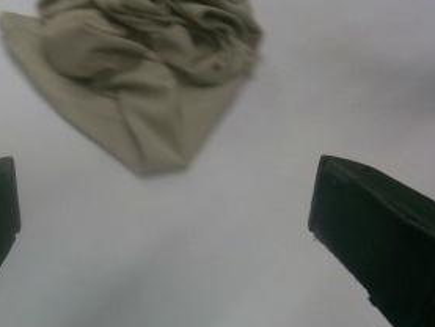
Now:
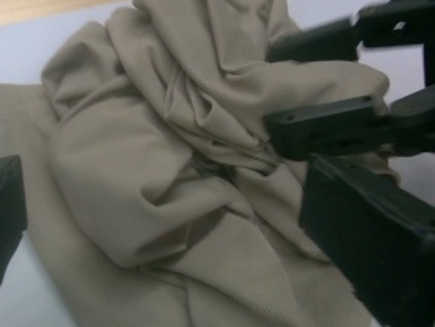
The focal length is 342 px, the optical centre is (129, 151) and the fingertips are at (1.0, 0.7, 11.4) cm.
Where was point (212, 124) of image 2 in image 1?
[130, 1]
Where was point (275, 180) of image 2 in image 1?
[172, 34]
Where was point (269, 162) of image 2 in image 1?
[168, 22]
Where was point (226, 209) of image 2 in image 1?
[143, 58]
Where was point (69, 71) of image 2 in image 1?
[52, 2]
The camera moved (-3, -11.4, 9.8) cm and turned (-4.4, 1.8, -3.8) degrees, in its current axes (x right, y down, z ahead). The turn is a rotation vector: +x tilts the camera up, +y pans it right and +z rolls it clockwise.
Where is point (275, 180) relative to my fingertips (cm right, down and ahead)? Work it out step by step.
In image 1: (172, 34)
Lens distortion: small
Corrected for the turn = (172, 34) rotated by (4.4, -1.8, 3.8) degrees = (171, 7)
Disparity in y = 7 - 180 = -173 px
Pixels from centre = 7 - 151 = -144 px
Depth = (focal length * move down - pixels from centre * move ahead) / disparity = (342 * (-11.4) - (-144) * 9.8) / (-173) = (-3898.8 - (-1411.2)) / (-173) = -2487.6 / (-173) = 14.4 cm
Right of the camera = (x - centre x) * depth / focal length = (275 - 129) * 14.4 / 342 = 6.1 cm
Down from the camera = (y - centre y) * depth / focal length = (180 - 151) * 14.4 / 342 = 1.2 cm
Offset = (right, down, depth) - fingertips = (6.1, 1.2, 14.4) - (1.0, 0.7, 11.4) = (5.1, 0.5, 3.0) cm
Between the fingers? no
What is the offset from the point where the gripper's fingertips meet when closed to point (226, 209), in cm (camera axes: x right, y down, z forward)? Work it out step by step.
In image 1: (143, 58)
Lens distortion: small
Corrected for the turn = (143, 58) rotated by (4.4, -1.8, 3.8) degrees = (140, 30)
Disparity in y = 30 - 209 = -179 px
Pixels from centre = 30 - 151 = -121 px
Depth = (focal length * move down - pixels from centre * move ahead) / disparity = (342 * (-11.4) - (-121) * 9.8) / (-179) = (-3898.8 - (-1185.8)) / (-179) = -2713 / (-179) = 15.2 cm
Right of the camera = (x - centre x) * depth / focal length = (226 - 129) * 15.2 / 342 = 4.3 cm
Down from the camera = (y - centre y) * depth / focal length = (209 - 151) * 15.2 / 342 = 2.6 cm
Offset = (right, down, depth) - fingertips = (4.3, 2.6, 15.2) - (1.0, 0.7, 11.4) = (3.3, 1.9, 3.8) cm
Between the fingers? no
